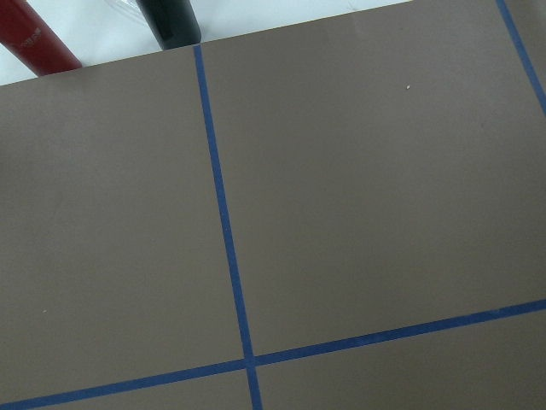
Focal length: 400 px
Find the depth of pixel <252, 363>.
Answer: 41.8 cm
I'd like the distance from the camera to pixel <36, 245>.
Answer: 46.3 cm
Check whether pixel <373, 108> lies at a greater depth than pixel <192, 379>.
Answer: yes
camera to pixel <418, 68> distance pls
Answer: 49.3 cm
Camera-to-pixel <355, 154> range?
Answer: 47.0 cm
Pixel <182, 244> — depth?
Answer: 45.4 cm
